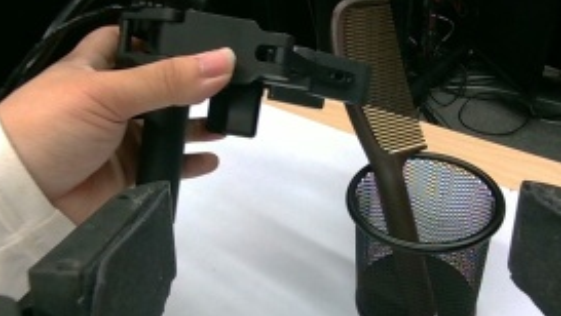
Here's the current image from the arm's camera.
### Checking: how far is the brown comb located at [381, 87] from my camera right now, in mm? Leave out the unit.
276

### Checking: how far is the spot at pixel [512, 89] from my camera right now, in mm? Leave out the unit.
1868

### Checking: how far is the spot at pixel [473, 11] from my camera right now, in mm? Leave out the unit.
1903

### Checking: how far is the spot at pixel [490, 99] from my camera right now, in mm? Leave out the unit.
1831

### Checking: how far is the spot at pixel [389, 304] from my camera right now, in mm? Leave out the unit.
264

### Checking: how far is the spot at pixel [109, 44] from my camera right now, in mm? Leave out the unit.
232

